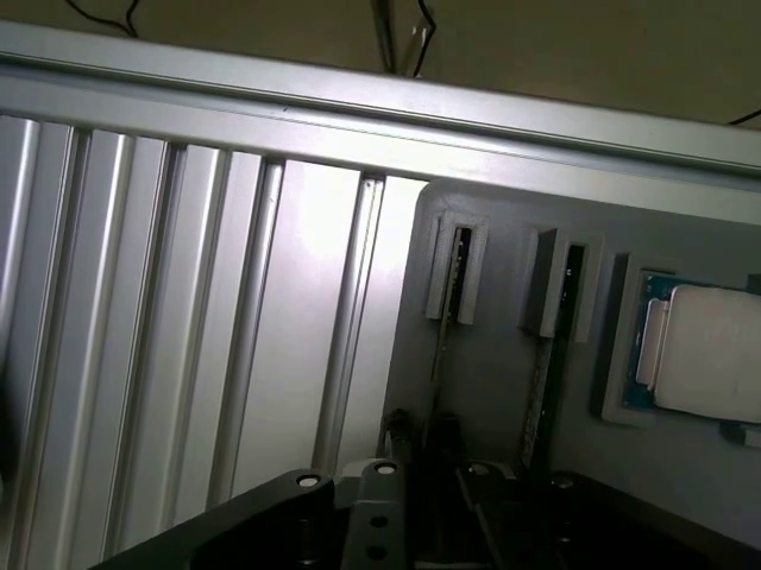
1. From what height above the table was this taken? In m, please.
about 0.177 meters
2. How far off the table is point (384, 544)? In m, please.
about 0.101 meters
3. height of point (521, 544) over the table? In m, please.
about 0.101 meters
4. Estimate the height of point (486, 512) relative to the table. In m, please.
about 0.091 meters
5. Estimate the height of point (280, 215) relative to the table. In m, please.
about 0.000 meters
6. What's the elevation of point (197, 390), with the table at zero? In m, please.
about 0.000 meters
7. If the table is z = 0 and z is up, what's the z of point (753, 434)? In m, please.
about 0.017 meters
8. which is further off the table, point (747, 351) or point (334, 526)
point (334, 526)
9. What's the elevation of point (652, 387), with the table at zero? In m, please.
about 0.018 meters
